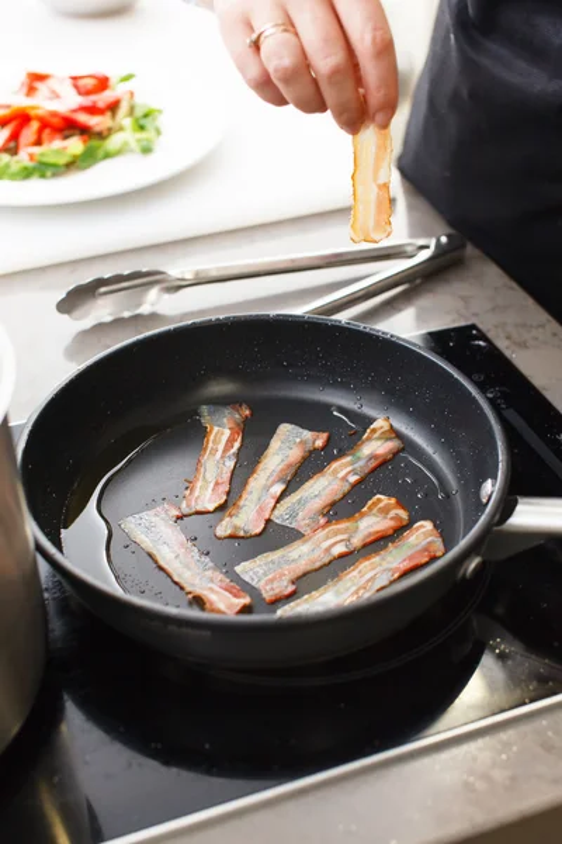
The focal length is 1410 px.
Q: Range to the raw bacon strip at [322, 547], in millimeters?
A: 752 mm
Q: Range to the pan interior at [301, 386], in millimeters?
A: 864 mm
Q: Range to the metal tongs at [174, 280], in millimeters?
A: 951 mm
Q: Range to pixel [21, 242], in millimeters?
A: 1025 mm
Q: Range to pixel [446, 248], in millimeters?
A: 981 mm
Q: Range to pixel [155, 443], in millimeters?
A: 826 mm
